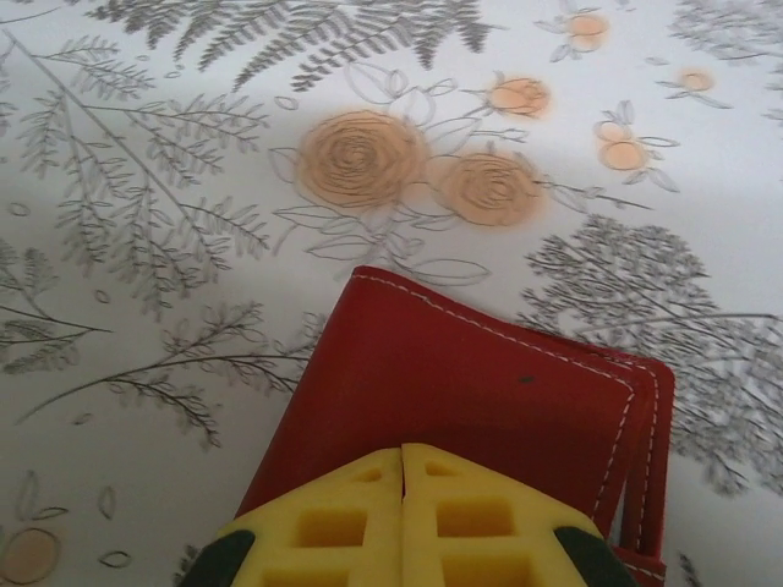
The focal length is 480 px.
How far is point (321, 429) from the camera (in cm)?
9.3
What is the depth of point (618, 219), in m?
0.110
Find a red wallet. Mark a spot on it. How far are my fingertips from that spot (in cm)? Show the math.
Where the fingertips would meet: at (401, 475), depth ≈ 9.3 cm
Red wallet: at (567, 416), depth ≈ 8.7 cm
Ahead = object depth − fingertip depth = 8.7 − 9.3 = -0.6 cm
Right of the fingertips ≈ 3.0 cm
Down from the fingertips ≈ -1.3 cm
Total distance = √(ahead² + right² + down²) = √((-0.6)² + 3.0² + (-1.3)²) = 3.3 cm
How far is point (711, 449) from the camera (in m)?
0.089
